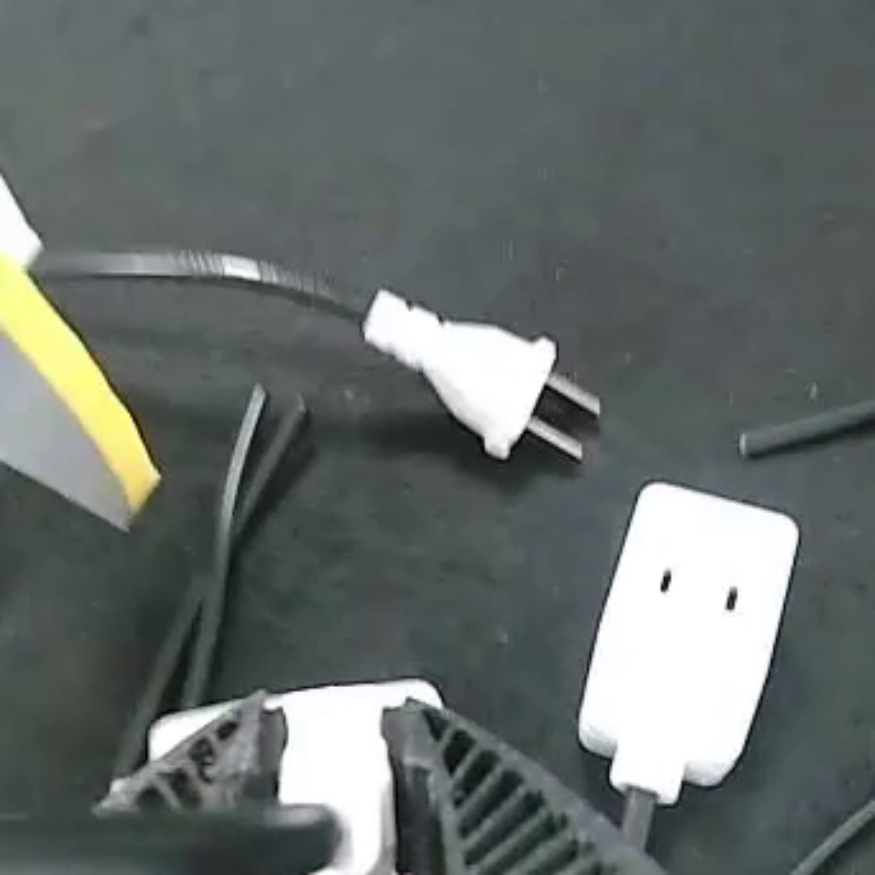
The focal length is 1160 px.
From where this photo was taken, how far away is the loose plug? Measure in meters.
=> The depth is 0.235 metres.
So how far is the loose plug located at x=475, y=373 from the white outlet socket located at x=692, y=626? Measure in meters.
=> Around 0.070 metres.
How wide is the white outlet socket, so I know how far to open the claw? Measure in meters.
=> Close to 0.029 metres.
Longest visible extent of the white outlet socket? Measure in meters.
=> around 0.055 metres
